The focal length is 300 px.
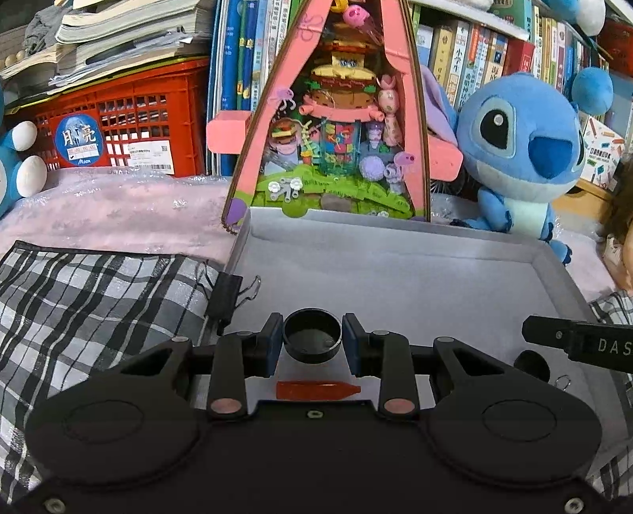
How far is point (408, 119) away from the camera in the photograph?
182 millimetres

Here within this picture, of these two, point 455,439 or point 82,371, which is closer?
point 455,439

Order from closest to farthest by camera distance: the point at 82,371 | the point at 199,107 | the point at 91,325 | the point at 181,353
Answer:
the point at 181,353, the point at 82,371, the point at 91,325, the point at 199,107

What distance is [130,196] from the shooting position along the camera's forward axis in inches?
10.50

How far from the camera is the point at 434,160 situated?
0.769 ft

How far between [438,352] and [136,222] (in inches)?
10.40

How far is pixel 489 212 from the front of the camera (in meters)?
0.247

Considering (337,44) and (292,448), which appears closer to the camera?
(292,448)

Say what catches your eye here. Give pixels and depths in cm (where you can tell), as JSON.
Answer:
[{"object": "grey tray", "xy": [395, 276], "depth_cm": 21.8}, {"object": "small black round cap", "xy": [312, 349]}, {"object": "black binder clip", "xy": [226, 293], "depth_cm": 15.8}, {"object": "pink triangular toy house", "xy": [336, 118], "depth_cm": 20.2}]

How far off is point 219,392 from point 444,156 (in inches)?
9.69

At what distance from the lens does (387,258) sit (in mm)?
231

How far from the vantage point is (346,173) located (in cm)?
22.8

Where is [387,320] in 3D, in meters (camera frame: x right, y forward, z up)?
(0.049, 0.188, -0.047)

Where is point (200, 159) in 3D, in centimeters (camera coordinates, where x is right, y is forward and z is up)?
(-12.7, 30.2, 10.0)

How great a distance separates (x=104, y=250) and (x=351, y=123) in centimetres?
23.0

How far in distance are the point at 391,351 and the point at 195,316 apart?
0.434ft

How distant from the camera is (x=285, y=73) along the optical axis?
0.165 meters

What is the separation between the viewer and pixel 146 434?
0.144 ft
